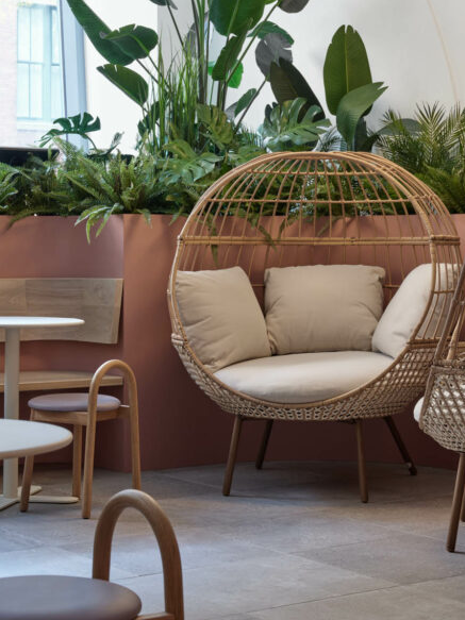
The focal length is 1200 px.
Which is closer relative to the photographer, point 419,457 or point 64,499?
point 64,499

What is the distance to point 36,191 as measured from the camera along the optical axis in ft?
17.7

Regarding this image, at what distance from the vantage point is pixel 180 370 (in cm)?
532

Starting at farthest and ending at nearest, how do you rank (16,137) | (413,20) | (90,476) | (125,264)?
(16,137), (413,20), (125,264), (90,476)

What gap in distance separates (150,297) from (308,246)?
0.86 metres

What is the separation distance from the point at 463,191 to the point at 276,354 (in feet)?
3.57

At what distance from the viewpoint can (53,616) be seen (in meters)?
1.60

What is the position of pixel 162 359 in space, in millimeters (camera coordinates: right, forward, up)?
(-306, 5271, -217)

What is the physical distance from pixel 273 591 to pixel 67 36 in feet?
18.9

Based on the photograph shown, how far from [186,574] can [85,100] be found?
5414 millimetres

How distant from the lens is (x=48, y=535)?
400 cm

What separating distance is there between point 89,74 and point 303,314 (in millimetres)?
3794

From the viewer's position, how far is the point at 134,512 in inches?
171

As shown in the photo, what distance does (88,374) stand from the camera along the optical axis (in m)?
5.17

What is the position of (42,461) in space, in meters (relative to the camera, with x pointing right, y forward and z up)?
(-0.86, 5.53, -0.68)

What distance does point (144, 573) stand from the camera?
3.49 meters

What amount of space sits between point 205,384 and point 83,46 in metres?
4.31

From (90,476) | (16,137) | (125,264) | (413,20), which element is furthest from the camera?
(16,137)

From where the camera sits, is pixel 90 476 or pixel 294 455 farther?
pixel 294 455

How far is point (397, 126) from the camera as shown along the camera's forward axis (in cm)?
597

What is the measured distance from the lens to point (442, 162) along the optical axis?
18.1ft

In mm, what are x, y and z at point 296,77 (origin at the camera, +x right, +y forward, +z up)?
(344, 6405, 1256)
